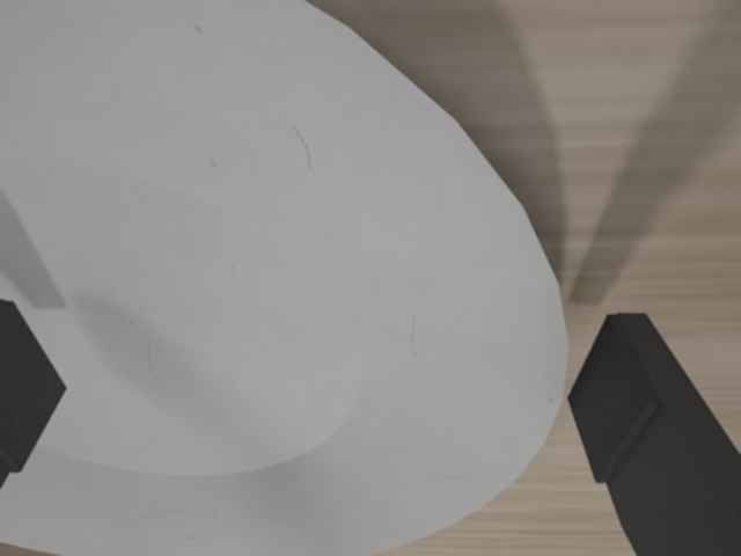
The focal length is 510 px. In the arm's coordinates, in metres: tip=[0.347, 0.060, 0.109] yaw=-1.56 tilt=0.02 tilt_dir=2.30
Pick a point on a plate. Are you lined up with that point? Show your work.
Plate: at (258, 286)
Where the gripper would land: (321, 311)
Error right in the picture ~ -0.011 m
Error up in the picture ~ 0.006 m
Picture right, in the arm's axes = (cos(yaw), sin(yaw)) = (cos(-1.56), sin(-1.56)) = (0.011, -1.000)
Picture up, in the arm's axes = (-sin(yaw), cos(yaw)) = (1.000, 0.011)
Move = error right * picture right + error up * picture up = -0.011 * (0.011, -1.000) + 0.006 * (1.000, 0.011) = (0.006, 0.011) m
New position = tip + move = (0.347, 0.060) + (0.006, 0.011) = (0.353, 0.071) m
Length of the move = sqrt(0.006**2 + 0.011**2) = 0.013 m
Lined up (within 0.02 m)? 0.013 < 0.02, so yes
